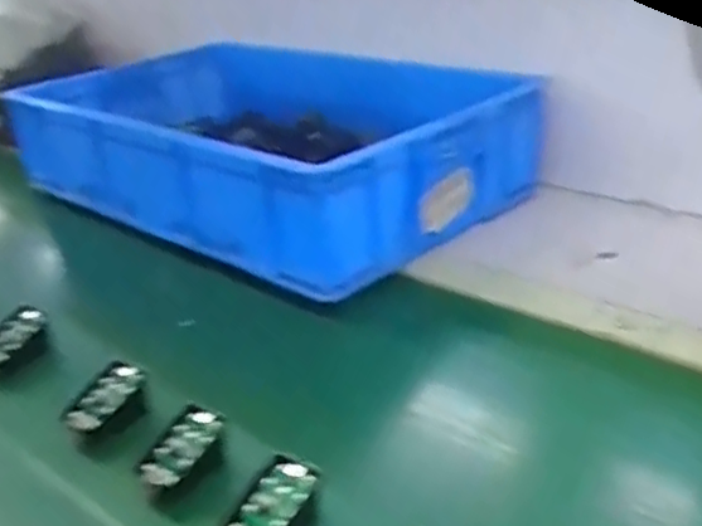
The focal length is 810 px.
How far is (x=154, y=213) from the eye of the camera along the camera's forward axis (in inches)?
39.29

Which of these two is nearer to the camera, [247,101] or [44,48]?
[247,101]

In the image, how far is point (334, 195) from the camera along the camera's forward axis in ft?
2.542

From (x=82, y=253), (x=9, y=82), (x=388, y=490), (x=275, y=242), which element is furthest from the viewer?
(x=9, y=82)

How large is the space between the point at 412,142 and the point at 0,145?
38.01 inches

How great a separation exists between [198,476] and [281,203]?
0.298m

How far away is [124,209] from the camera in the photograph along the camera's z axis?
1063 millimetres

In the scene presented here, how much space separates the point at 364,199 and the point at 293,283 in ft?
0.362

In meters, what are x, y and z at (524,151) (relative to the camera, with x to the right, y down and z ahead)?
(0.210, -0.135, 0.978)

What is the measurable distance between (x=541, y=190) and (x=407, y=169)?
0.224m

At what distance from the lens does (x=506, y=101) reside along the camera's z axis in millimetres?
979

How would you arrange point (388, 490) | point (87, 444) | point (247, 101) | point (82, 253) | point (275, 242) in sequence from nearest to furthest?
point (87, 444), point (275, 242), point (388, 490), point (82, 253), point (247, 101)

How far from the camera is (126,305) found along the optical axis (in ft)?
3.379

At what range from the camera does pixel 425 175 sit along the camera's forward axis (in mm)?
886

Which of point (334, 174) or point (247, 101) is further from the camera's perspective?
point (247, 101)

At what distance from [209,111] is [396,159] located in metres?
0.624

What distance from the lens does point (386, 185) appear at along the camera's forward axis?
31.88 inches

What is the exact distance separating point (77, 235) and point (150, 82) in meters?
0.324

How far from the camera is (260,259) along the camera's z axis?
84.9 centimetres

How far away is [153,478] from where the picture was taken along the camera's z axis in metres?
0.581

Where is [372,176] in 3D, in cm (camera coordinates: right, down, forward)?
(2.1, -8.5, 79.3)

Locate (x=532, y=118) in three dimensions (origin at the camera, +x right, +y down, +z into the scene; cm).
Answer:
(22.2, -17.6, 98.9)

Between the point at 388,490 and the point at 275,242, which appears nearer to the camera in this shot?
the point at 275,242
